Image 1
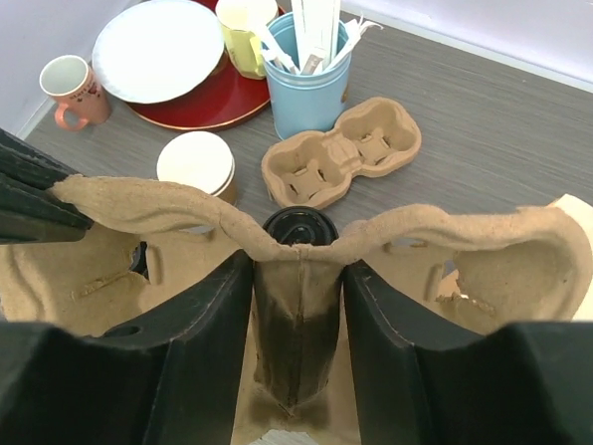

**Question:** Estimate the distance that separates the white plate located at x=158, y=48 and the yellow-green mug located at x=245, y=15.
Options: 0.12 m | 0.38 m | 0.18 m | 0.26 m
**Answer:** 0.18 m

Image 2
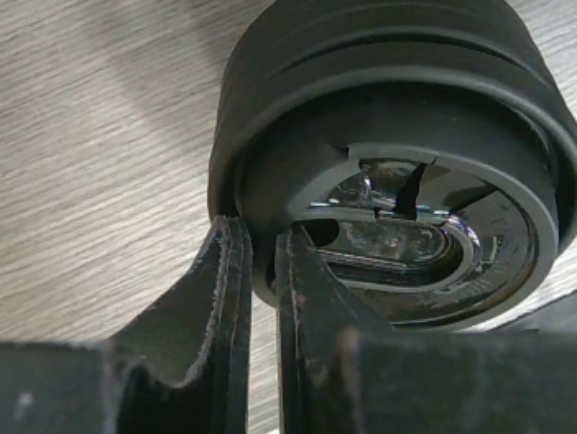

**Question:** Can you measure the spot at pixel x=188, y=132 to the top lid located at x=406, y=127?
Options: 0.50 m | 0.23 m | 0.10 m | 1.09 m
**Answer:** 0.10 m

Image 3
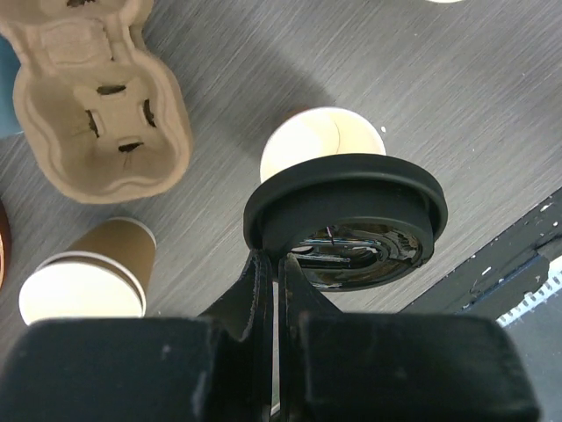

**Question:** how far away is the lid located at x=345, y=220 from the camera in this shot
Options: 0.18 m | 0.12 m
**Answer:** 0.12 m

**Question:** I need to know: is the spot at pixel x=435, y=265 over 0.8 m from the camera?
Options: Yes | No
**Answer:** No

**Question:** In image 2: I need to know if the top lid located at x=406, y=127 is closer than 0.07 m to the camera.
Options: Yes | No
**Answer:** No

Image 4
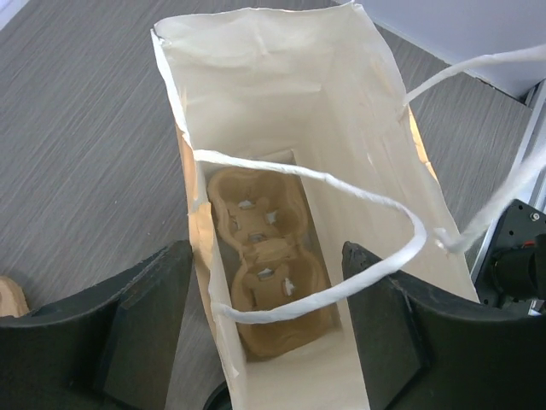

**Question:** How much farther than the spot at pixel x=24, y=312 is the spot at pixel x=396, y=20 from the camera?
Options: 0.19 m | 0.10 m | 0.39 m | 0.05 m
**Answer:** 0.19 m

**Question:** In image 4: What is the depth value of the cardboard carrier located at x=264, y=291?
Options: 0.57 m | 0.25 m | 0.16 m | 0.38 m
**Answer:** 0.38 m

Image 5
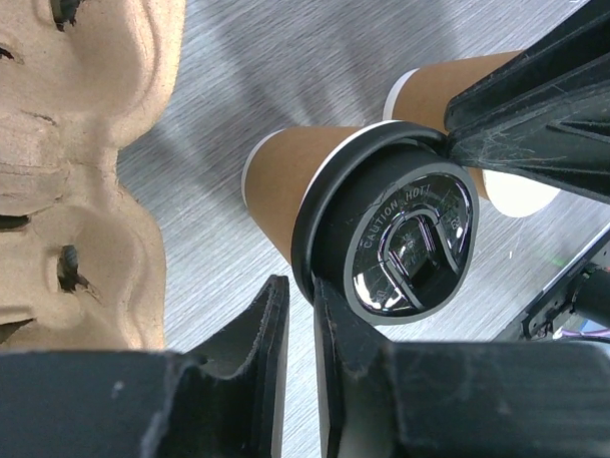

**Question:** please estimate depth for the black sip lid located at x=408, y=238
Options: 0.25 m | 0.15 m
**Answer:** 0.15 m

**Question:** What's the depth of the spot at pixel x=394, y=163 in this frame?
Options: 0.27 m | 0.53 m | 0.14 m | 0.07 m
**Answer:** 0.14 m

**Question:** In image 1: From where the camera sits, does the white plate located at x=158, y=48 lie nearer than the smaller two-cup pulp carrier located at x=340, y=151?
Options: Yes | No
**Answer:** No

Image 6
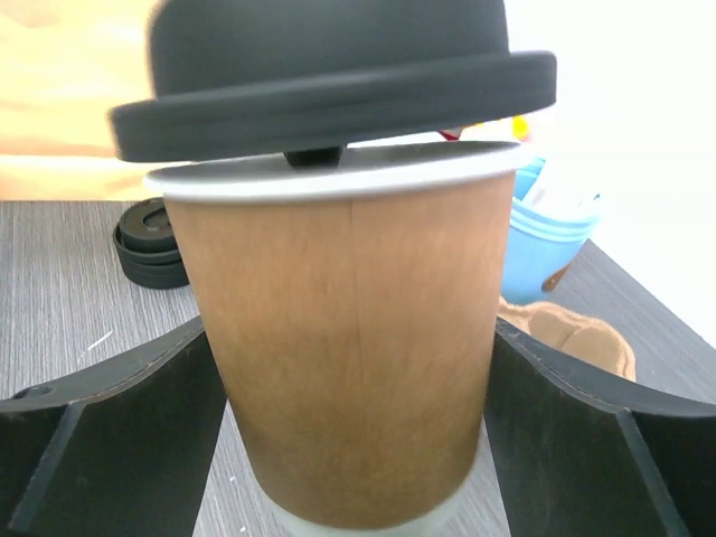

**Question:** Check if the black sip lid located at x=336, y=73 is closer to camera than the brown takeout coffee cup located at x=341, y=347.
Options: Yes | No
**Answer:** Yes

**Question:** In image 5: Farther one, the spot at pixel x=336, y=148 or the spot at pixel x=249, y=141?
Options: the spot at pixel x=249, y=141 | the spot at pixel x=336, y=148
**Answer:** the spot at pixel x=249, y=141

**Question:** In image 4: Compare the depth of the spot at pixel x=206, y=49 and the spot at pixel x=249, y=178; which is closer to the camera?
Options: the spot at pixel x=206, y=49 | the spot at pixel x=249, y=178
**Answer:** the spot at pixel x=206, y=49

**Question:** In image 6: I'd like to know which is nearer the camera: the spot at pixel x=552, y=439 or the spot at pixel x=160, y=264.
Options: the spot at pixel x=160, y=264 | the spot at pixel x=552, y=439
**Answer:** the spot at pixel x=552, y=439

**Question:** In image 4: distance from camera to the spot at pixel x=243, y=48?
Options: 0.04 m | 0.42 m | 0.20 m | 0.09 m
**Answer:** 0.20 m

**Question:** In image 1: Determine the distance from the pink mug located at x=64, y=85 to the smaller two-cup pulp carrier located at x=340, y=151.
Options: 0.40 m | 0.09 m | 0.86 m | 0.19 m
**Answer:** 0.40 m

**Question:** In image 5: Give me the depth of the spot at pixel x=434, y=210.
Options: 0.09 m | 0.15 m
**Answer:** 0.15 m

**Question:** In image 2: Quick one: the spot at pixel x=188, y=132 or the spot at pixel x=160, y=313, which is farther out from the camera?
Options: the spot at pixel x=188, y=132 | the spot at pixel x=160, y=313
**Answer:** the spot at pixel x=188, y=132

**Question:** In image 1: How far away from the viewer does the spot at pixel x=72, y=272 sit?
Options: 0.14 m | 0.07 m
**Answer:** 0.14 m

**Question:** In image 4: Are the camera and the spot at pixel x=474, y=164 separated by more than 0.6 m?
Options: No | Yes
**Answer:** No

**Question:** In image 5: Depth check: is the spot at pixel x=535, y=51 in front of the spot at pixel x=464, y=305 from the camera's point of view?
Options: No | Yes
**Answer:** Yes

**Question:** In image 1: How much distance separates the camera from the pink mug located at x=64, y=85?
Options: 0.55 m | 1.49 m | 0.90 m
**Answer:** 0.55 m

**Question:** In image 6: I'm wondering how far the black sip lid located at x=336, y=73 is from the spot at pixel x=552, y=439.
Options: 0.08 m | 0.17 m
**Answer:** 0.08 m

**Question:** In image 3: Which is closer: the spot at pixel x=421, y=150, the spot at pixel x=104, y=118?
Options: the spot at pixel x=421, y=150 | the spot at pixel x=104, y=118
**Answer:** the spot at pixel x=104, y=118

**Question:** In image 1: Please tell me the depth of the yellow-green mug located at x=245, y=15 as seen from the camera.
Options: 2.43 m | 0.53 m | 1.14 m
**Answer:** 0.53 m

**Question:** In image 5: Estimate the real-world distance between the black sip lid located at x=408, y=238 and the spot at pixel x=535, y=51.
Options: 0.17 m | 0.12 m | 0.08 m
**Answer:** 0.08 m

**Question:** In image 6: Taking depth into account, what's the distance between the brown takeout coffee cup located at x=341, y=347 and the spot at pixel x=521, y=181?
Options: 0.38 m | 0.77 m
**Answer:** 0.38 m

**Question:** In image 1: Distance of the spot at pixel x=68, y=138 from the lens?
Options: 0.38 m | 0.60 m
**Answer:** 0.60 m

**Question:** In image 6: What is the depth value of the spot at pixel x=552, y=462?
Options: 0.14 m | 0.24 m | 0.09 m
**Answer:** 0.09 m

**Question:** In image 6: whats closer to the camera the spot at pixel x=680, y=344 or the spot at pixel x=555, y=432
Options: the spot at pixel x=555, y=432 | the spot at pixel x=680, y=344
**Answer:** the spot at pixel x=555, y=432

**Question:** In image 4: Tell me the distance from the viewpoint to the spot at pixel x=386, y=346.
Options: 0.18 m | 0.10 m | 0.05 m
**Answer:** 0.10 m

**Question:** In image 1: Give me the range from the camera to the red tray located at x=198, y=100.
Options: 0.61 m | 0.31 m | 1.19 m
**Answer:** 0.61 m

